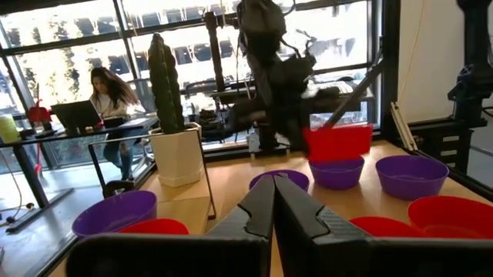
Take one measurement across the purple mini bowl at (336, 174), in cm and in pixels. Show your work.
Physical size ~ 9.4 cm
Edge pixels: (314, 177), (360, 172)
Size in pixels = sqrt((360 - 314)**2 + (177 - 172)**2) = 46 px
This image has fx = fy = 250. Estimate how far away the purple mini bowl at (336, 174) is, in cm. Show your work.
Distance = focal length * physical size / size in pixels = 250 * 9.4 / 46 = 51.1 cm
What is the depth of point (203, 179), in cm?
65.0
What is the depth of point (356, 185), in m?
0.53
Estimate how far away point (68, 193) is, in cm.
264.0
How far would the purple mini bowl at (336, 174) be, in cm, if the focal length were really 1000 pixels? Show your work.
Distance = focal length * physical size / size in pixels = 1000 * 9.4 / 46 = 204.3 cm
